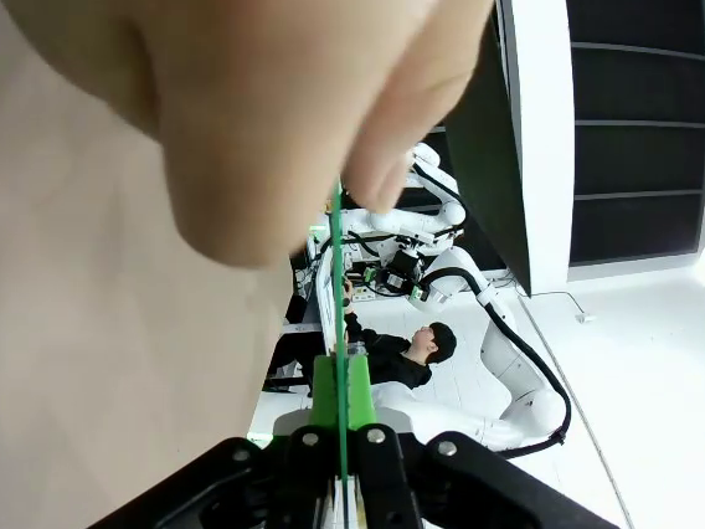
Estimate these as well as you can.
As seen in the photo, which lies farther from the camera: pixel column 651, row 313 or pixel column 689, row 437?
Answer:
pixel column 651, row 313
Depth reading at pixel column 35, row 179 (cm)?
Answer:
24 cm
Distance between pixel column 622, row 212 and pixel column 605, row 402 please
Report lengths in cm.
Answer:
255 cm
In this image, which is closer: pixel column 605, row 402 or pixel column 622, row 212?
Answer:
pixel column 605, row 402
need distance pixel column 637, row 391 to pixel column 35, row 179
Report lengths in cm.
Answer:
415 cm
Would you say pixel column 637, row 391 sits under 500 cm away from the camera?
Answer:
yes
